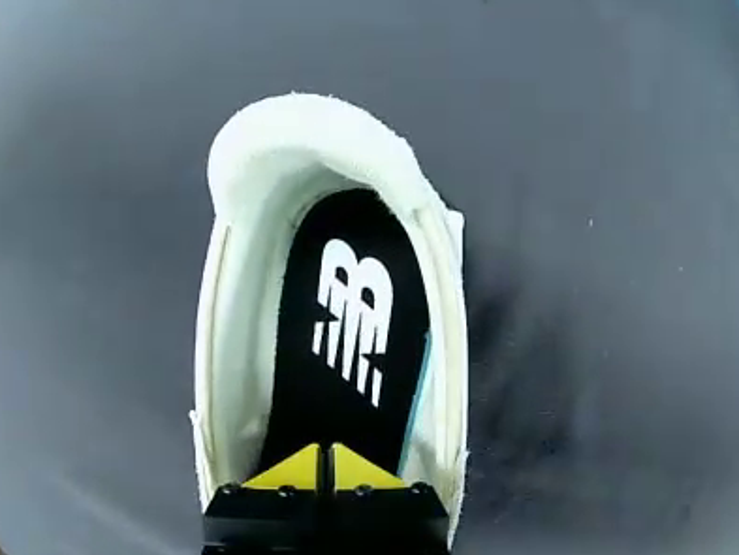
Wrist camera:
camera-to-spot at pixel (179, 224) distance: 19.5 centimetres
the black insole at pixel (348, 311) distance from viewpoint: 13.2 centimetres
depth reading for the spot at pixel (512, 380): 17.9 centimetres
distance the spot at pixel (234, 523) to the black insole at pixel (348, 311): 8.0 centimetres
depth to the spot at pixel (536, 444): 17.7 centimetres
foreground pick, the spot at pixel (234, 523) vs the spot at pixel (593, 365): The spot at pixel (234, 523)
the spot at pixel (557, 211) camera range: 17.8 centimetres
